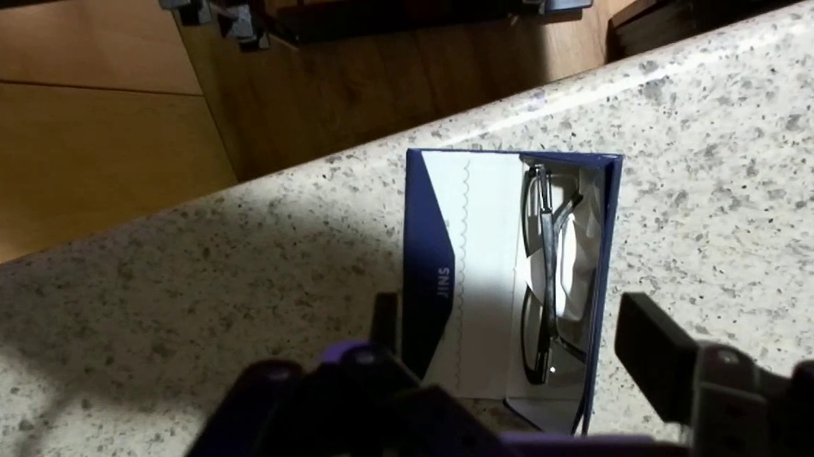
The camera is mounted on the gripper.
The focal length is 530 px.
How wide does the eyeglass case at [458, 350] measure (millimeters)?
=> 123 mm
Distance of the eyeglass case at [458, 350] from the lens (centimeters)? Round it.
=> 35 cm
